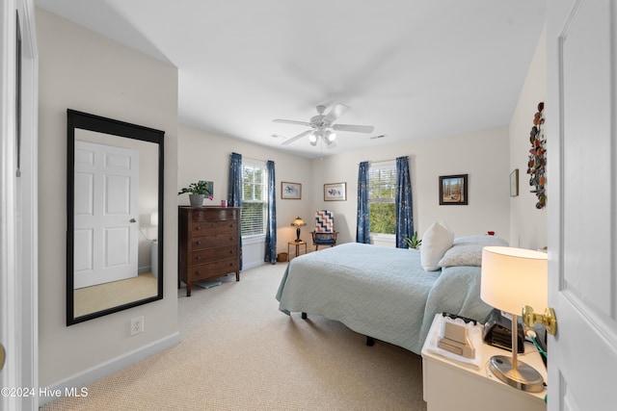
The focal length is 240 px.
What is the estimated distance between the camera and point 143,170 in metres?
2.02

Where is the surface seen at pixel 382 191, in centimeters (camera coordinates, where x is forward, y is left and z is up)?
(513, -157, 31)

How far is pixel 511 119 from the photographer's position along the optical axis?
3.38 metres

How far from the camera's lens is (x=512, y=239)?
342 cm

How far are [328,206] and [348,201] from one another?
0.58 meters

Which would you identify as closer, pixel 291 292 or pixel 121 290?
pixel 121 290

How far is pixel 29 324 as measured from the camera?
1327mm

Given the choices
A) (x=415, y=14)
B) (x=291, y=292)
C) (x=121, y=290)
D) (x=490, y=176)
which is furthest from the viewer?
(x=490, y=176)

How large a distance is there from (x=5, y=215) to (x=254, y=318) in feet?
8.43

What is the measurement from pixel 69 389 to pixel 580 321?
2.66 m

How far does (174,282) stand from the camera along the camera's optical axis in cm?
223

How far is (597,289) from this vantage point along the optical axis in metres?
0.45

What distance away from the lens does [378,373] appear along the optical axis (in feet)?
6.08

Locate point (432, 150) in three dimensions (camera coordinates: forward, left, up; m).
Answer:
(4.40, -2.26, 1.00)

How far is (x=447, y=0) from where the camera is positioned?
146 centimetres

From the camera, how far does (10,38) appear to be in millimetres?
531

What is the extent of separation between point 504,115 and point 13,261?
4478mm

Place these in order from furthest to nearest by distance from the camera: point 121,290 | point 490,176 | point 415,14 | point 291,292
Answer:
point 490,176
point 291,292
point 121,290
point 415,14

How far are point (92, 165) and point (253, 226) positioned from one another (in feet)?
10.9

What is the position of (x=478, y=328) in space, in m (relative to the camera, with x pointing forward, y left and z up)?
(1.45, -1.02, -0.74)

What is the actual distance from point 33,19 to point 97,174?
3.05 ft

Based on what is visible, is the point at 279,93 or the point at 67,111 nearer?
the point at 67,111

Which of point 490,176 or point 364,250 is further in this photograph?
point 490,176
